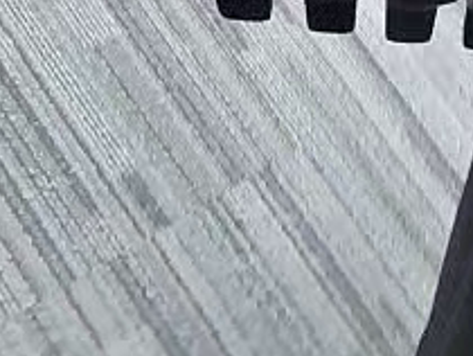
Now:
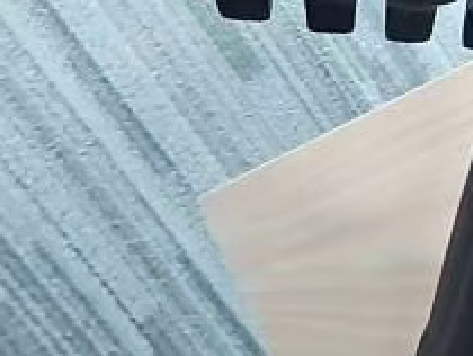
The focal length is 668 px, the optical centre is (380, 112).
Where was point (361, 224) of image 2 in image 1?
out of view
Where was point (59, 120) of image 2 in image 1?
[397, 187]
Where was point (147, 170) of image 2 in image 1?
hidden
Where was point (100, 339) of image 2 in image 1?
out of view
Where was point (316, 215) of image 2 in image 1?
out of view
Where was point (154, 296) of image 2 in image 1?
out of view
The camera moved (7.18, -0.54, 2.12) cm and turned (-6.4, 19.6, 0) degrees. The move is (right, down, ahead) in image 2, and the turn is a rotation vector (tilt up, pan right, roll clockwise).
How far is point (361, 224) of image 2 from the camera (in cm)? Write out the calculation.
Match in image 1: out of view, so can't triangulate
Depth by eye ≈ 36.5 cm
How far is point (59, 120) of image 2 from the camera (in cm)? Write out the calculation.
Match in image 1: (397, 187)
Lens distortion: small
With the camera's turn undone = (397, 187) rotated by (6.4, -19.6, 0) degrees = (162, 113)
Shift in x = 162 − 59 = 103 px
Pixels from centre = 162 − 380 = -218 px
Depth = (focal length × move right − pixels from centre × move ahead) / shift = (668 × 7.18 − (-218) × 2.12) / 103 = (4796.24 − (-462.16)) / 103 = 5258.4 / 103 = 51.1 cm
